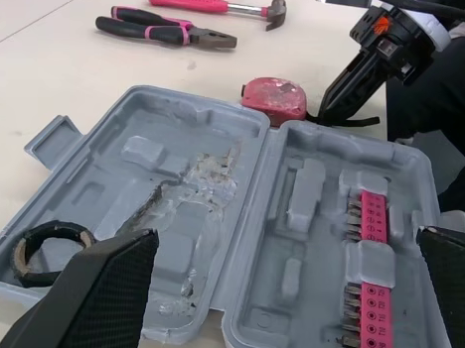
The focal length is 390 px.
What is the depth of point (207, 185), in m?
0.268
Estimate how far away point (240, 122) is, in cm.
31.4
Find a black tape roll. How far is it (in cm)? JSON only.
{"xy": [67, 230], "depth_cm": 21.6}
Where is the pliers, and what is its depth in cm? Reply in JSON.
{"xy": [128, 22], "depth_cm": 42.1}
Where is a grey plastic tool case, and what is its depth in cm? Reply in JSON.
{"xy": [243, 198], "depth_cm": 24.5}
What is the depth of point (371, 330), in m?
0.196
